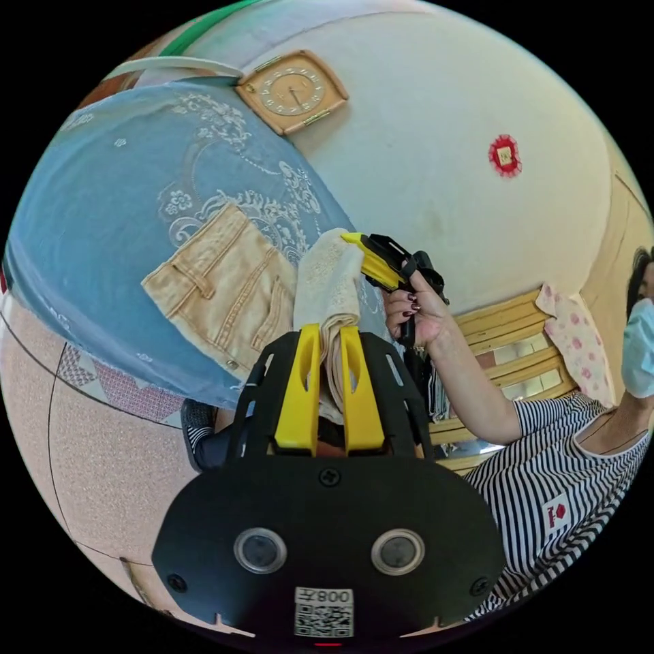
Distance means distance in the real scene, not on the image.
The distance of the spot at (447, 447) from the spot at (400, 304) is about 198.7 centimeters.
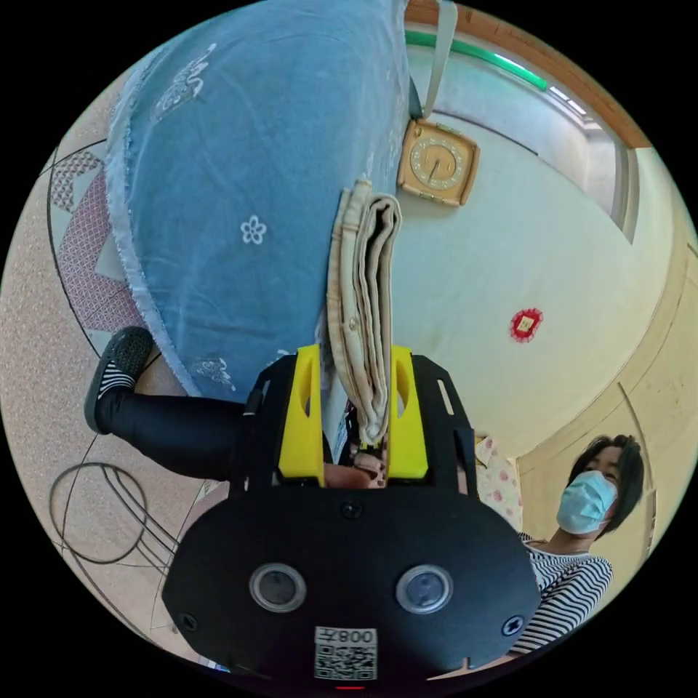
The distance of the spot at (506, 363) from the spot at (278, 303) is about 189.3 centimeters.
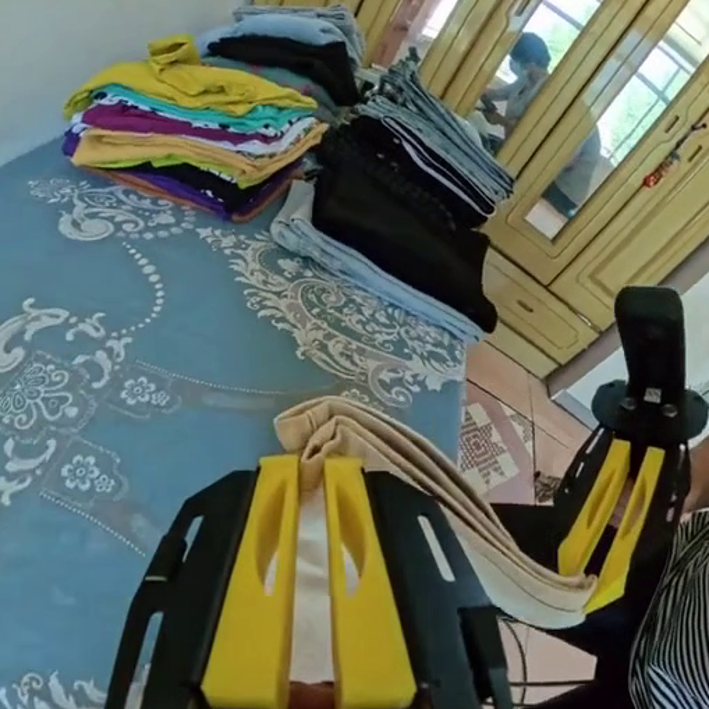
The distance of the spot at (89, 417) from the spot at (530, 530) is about 58.2 centimeters.
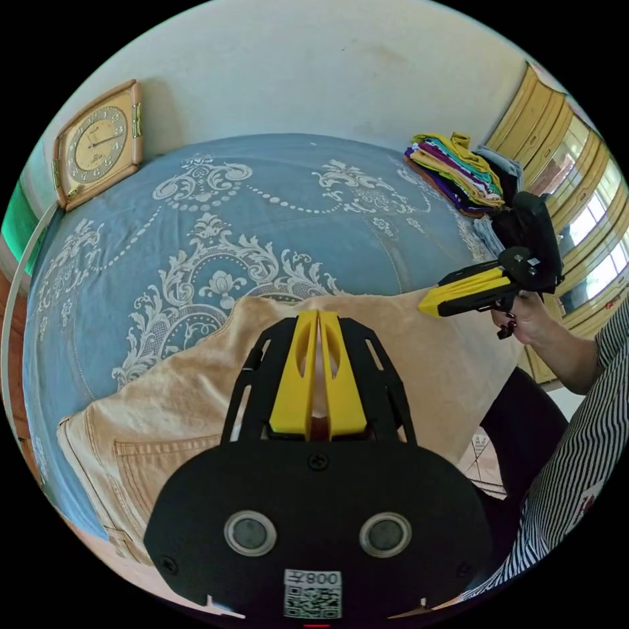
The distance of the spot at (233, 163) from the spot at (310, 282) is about 45.1 centimeters.
